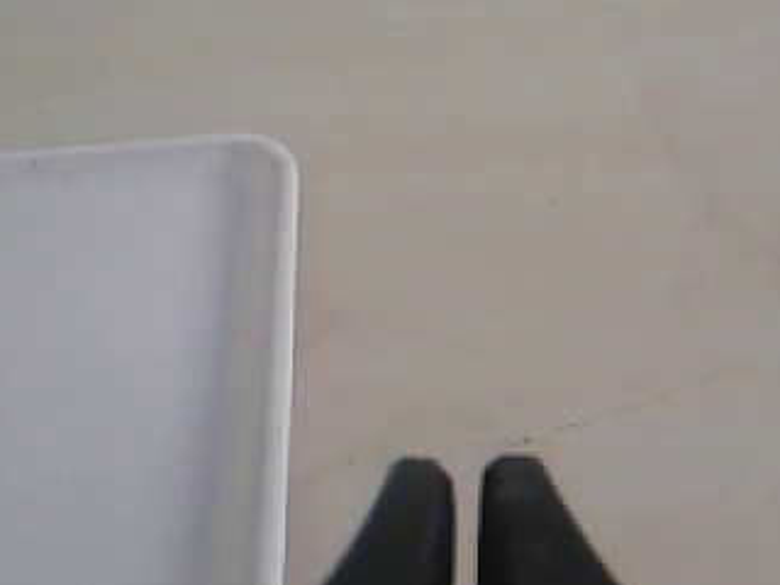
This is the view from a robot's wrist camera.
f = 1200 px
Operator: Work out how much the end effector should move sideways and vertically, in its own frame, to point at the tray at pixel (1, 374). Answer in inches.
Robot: Left 5.7 inches / down 4.1 inches.
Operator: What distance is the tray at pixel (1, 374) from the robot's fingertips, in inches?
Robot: 11.5 inches.
